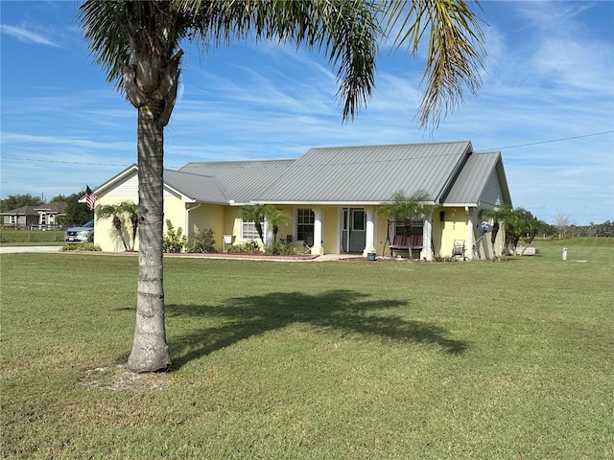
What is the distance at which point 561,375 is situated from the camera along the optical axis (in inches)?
228

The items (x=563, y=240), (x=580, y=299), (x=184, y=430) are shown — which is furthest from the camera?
(x=563, y=240)

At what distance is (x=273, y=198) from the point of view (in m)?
24.5

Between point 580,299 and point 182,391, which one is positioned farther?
point 580,299

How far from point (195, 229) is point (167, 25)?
19.1 meters

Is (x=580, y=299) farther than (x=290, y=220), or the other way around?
(x=290, y=220)

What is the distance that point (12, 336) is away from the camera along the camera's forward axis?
694 centimetres

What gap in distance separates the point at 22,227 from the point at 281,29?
68.7 meters

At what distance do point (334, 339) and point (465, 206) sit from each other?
51.2 ft

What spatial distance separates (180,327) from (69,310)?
236cm

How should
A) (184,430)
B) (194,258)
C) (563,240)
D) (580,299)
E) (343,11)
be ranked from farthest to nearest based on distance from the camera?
(563,240) > (194,258) > (580,299) > (343,11) > (184,430)

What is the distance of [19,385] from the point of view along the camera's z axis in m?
5.01

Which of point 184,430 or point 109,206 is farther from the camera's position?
point 109,206

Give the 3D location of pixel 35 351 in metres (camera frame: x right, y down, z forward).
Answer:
(-3.17, 1.42, 6.26)

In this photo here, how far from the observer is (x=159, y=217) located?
567 cm

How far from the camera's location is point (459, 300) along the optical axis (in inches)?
433

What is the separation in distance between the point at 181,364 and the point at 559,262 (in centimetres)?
2121

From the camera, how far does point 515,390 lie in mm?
5223

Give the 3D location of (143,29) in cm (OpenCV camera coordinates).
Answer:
(-167, -205, 546)

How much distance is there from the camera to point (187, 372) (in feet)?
18.3

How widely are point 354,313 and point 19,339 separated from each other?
5119mm

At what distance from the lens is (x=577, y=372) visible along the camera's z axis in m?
5.90

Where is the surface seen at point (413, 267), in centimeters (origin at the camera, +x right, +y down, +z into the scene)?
(376, 134, 1902)
